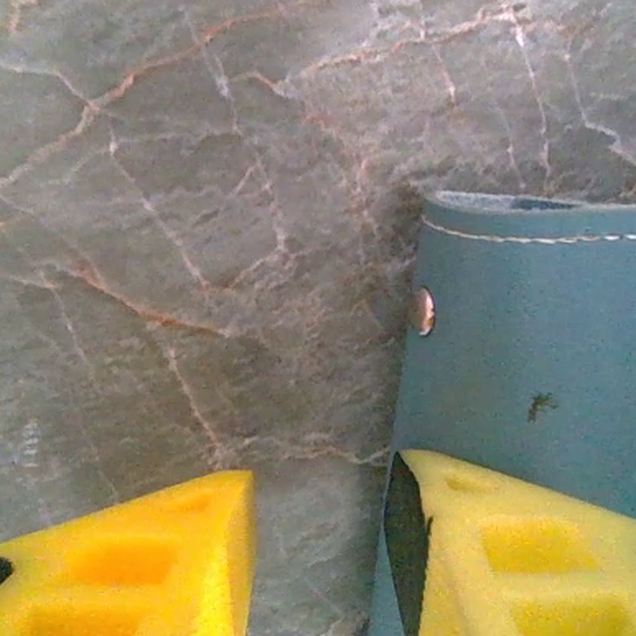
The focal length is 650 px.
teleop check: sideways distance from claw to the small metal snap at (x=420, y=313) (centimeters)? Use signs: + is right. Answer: +1.2
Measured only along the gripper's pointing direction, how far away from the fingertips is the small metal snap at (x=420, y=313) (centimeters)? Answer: 0.6
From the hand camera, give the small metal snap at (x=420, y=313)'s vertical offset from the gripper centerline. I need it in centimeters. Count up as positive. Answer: +2.5
